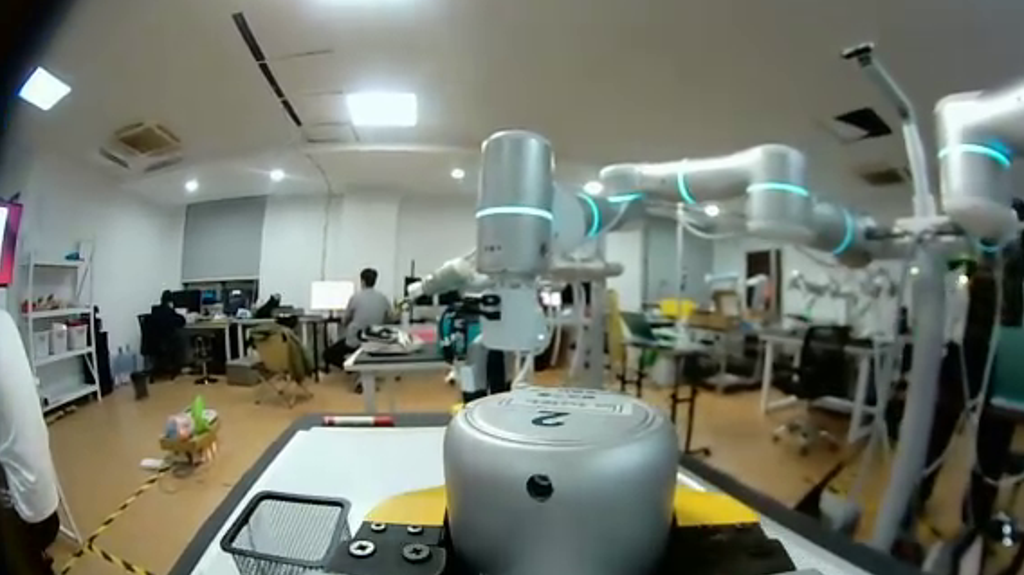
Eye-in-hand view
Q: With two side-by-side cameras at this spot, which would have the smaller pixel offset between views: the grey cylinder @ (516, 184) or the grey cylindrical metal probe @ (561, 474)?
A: the grey cylinder
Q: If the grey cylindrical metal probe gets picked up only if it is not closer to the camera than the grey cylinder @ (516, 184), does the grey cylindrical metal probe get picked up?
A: no
